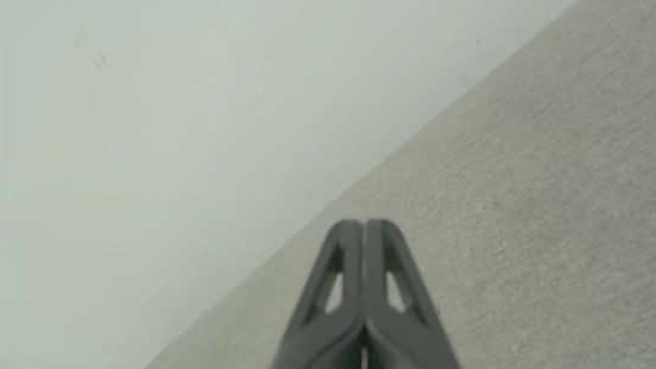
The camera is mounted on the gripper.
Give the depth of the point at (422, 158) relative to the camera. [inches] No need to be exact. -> 18
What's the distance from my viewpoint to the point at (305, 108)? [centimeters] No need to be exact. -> 68
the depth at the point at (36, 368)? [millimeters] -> 1055
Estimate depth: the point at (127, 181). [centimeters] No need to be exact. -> 78
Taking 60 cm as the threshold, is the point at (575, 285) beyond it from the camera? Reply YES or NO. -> NO
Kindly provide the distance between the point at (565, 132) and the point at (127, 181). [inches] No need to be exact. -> 24
